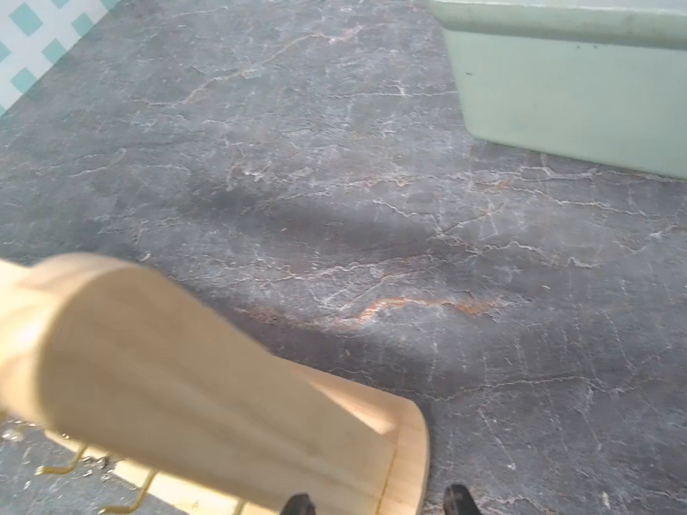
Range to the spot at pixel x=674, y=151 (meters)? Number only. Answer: 0.227
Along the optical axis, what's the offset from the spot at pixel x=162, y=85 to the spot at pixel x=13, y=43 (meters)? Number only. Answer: 0.145
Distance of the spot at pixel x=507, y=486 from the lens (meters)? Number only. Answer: 0.196
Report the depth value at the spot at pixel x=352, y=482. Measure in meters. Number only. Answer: 0.164
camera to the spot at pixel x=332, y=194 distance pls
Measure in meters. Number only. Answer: 0.332
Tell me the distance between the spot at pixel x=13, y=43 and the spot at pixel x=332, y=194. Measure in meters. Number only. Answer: 0.590
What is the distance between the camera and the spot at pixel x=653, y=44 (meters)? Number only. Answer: 0.186
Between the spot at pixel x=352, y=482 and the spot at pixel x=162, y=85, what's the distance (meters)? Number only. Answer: 0.469
